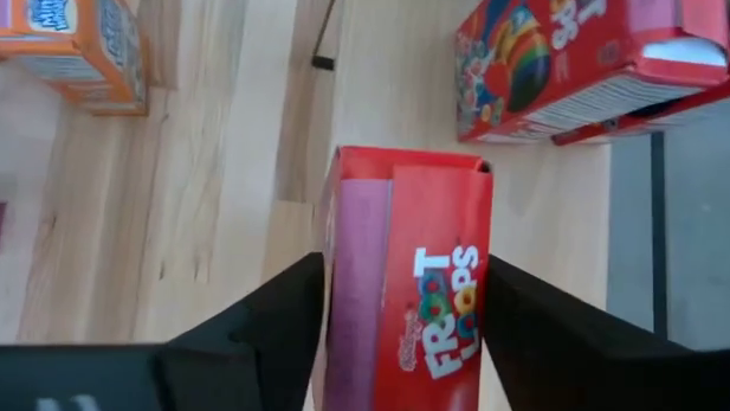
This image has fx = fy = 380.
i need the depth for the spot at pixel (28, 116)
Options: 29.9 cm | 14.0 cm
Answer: 29.9 cm
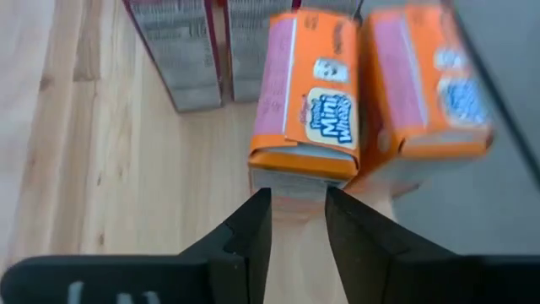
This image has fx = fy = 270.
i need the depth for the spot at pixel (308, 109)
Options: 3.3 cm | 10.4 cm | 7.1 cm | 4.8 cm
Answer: 10.4 cm
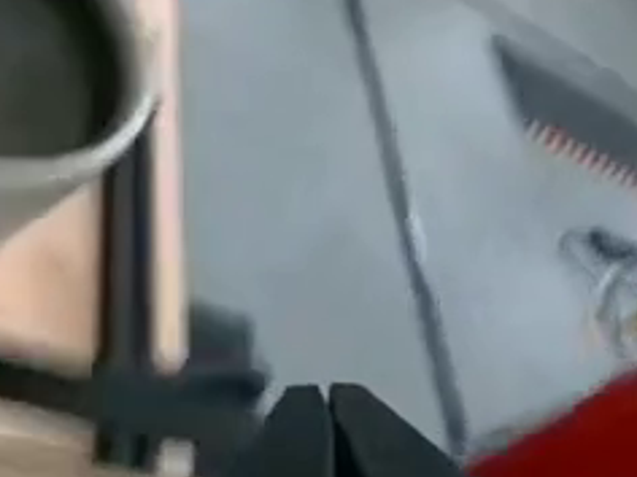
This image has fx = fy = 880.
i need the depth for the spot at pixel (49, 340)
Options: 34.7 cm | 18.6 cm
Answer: 34.7 cm
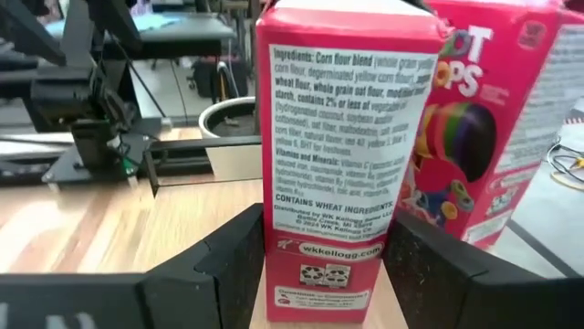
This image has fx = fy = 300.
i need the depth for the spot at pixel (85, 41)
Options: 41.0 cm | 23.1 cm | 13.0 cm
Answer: 41.0 cm
